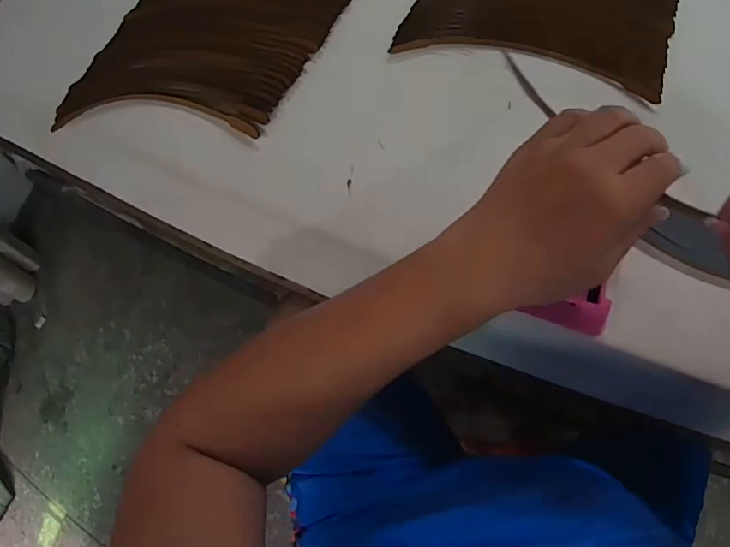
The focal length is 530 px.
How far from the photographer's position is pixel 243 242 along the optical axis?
519 millimetres

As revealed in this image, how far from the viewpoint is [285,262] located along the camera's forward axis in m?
0.511

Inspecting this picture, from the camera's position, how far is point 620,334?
41.3 centimetres

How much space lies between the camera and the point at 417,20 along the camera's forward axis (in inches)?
20.84

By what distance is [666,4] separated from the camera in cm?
51.2

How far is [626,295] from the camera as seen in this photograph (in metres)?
0.420

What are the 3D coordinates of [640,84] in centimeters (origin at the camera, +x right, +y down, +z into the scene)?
(28.8, -20.2, 47.6)

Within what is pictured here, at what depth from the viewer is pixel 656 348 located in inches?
15.92

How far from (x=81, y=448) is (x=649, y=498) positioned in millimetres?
1254

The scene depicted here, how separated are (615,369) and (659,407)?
2.63 inches

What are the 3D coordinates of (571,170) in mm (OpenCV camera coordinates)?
(112, -56, 266)

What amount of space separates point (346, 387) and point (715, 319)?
339mm

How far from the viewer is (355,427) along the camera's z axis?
1.903 ft

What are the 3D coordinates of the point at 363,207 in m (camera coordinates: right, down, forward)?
(-0.002, -0.060, 0.476)

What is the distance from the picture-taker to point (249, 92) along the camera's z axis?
513 mm
